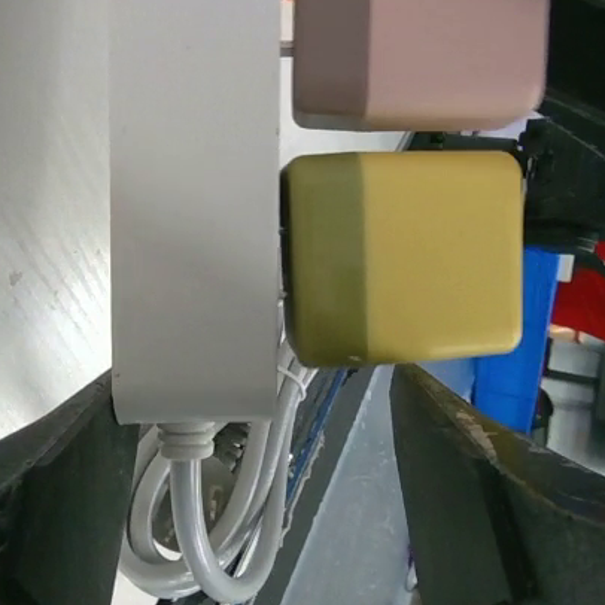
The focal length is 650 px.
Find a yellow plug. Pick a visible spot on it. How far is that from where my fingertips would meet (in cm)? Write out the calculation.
Where the fingertips would meet: at (265, 372), depth ≈ 14.9 cm
Yellow plug: at (401, 221), depth ≈ 11.8 cm
Forward = object depth − fingertip depth = 11.8 − 14.9 = -3.1 cm
Right of the fingertips ≈ 2.5 cm
Down from the fingertips ≈ -3.1 cm
Straight-line distance = √(forward² + right² + down²) = √((-3.1)² + 2.5² + (-3.1)²) = 5.0 cm
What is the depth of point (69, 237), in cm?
17.5
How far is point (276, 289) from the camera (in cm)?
11.2
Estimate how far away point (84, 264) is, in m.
0.181
